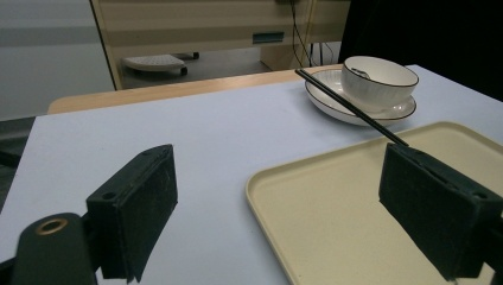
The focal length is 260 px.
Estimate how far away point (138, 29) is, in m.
1.25
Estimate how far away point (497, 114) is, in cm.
46.6
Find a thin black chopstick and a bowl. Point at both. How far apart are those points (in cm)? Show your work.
Thin black chopstick: pixel (348, 105), depth ≈ 37.4 cm
Bowl: pixel (374, 71), depth ≈ 44.6 cm
Gap in the image plane ≈ 10.1 cm
Depth gap = 44.6 - 37.4 = 7.2 cm
Straight-line distance = √(gap in the image plane² + depth gap²) = √(10.1² + 7.2²) = 12.4 cm
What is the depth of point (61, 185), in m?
0.27
